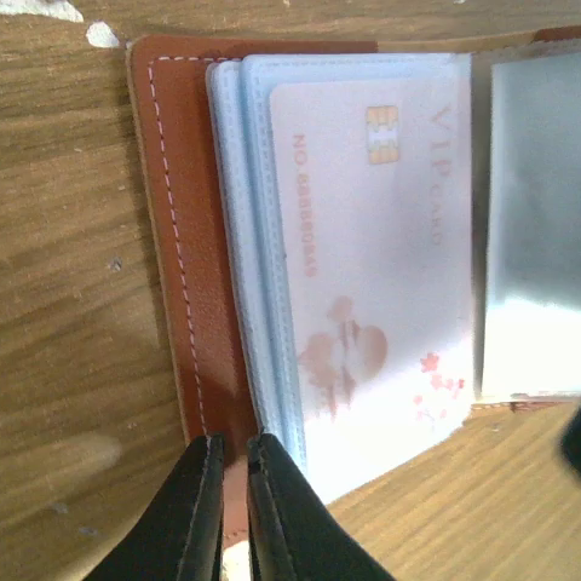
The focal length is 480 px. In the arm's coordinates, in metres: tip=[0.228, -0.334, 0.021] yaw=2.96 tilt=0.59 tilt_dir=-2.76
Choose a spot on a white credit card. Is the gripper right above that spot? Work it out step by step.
White credit card: pixel (372, 154)
Going straight down, the gripper lands at: (229, 460)
Offset right in the image: about 0.030 m
Offset up in the image: about 0.062 m
Image right, in the arm's axes = (cos(yaw), sin(yaw)) = (cos(2.96), sin(2.96)) = (-0.984, 0.181)
Image up, in the arm's axes = (-sin(yaw), cos(yaw)) = (-0.181, -0.984)
Move = offset right * image right + offset up * image up = 0.030 * (-0.984, 0.181) + 0.062 * (-0.181, -0.984) = (-0.041, -0.056) m
Target = tip + move = (0.228, -0.334) + (-0.041, -0.056) = (0.187, -0.390) m
Distance to move = sqrt((-0.041)^2 + (-0.056)^2) = 0.069 m
Lined up (within 0.02 m)? 0.069 >= 0.02, so no
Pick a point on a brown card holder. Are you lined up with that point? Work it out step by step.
Brown card holder: pixel (167, 65)
Going straight down, the gripper lands at: (229, 460)
Offset right in the image: about -0.011 m
Offset up in the image: about 0.075 m
Image right, in the arm's axes = (cos(yaw), sin(yaw)) = (cos(2.96), sin(2.96)) = (-0.984, 0.181)
Image up, in the arm's axes = (-sin(yaw), cos(yaw)) = (-0.181, -0.984)
Move = offset right * image right + offset up * image up = -0.011 * (-0.984, 0.181) + 0.075 * (-0.181, -0.984) = (-0.003, -0.076) m
Target = tip + move = (0.228, -0.334) + (-0.003, -0.076) = (0.225, -0.410) m
Distance to move = sqrt((-0.003)^2 + (-0.076)^2) = 0.076 m
Lined up (within 0.02 m)? 0.076 >= 0.02, so no
